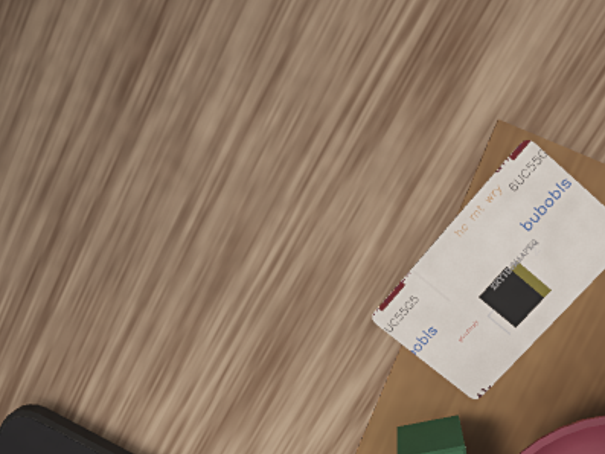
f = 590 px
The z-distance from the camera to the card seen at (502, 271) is 20.7 centimetres.
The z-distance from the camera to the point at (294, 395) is 23.1 centimetres.
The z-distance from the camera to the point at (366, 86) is 20.6 centimetres.
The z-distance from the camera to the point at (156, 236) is 22.8 centimetres.
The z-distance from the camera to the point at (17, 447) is 24.2 centimetres.
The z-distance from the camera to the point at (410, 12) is 20.0 centimetres.
